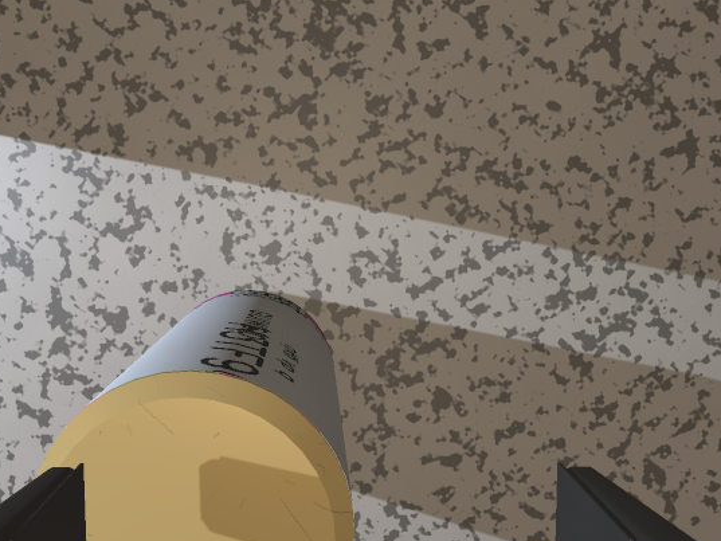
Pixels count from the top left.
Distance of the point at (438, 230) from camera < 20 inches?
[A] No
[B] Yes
[B]
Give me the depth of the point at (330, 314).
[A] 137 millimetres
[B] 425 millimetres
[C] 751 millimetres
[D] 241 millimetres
[D]
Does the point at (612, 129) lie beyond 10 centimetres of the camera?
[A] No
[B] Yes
[B]
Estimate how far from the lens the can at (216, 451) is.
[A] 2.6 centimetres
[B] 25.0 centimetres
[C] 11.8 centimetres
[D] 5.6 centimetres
[C]
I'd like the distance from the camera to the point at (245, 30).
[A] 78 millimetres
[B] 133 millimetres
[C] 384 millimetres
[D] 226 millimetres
[D]
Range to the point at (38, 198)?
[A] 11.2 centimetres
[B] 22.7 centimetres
[B]
